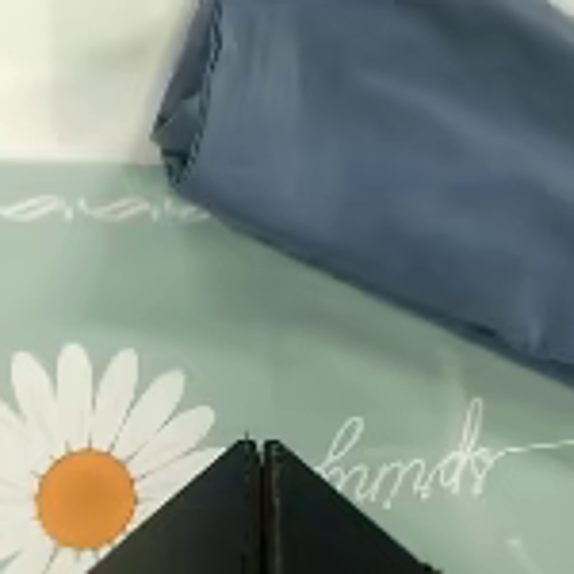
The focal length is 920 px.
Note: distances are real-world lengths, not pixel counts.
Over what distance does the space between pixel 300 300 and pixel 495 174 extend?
10.4cm

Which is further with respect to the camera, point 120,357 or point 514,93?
point 514,93

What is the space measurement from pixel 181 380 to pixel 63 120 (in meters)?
0.112

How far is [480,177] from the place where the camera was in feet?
1.333

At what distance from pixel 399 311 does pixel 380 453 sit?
2.50 inches

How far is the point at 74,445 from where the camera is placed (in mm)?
342

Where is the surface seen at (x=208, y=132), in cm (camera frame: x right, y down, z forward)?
(-3.0, -5.9, 35.5)

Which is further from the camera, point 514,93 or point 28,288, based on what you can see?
point 514,93

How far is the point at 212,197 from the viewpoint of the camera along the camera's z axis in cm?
36.2

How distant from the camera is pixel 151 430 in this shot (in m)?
0.356

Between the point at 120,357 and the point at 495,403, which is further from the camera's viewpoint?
the point at 495,403

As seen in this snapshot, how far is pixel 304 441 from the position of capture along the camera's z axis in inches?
15.07

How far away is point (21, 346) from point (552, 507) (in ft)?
0.845

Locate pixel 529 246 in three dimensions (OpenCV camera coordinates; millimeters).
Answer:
(108, -18, 412)

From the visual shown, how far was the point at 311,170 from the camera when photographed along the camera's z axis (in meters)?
0.375

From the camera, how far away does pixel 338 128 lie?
1.260 feet

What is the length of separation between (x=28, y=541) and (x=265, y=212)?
15.5 cm

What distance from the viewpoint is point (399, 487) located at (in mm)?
399

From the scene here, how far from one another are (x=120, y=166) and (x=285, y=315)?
91 mm

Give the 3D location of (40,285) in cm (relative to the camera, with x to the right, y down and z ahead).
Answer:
(-9.3, -0.1, 34.6)

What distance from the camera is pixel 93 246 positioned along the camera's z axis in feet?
1.171
